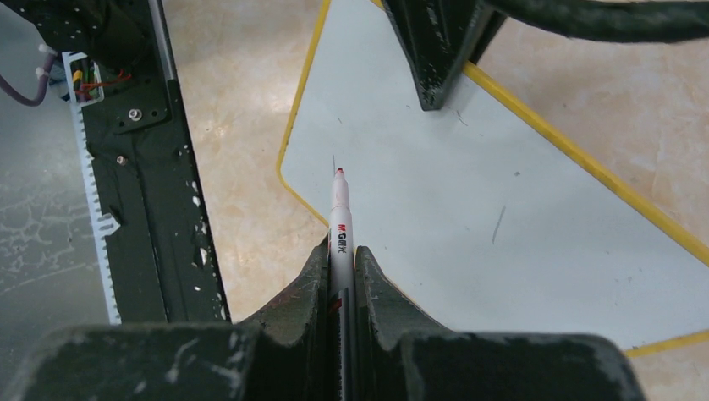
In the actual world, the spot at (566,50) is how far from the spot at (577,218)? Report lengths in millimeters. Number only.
261
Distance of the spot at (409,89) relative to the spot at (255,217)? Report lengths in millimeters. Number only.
235
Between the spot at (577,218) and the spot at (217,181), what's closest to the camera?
spot at (577,218)
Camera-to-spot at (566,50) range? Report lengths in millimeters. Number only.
382
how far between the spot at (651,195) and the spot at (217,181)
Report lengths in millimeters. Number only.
449
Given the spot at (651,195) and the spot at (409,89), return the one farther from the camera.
spot at (651,195)
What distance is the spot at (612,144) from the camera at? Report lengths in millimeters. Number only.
367
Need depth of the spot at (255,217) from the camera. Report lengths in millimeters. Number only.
397
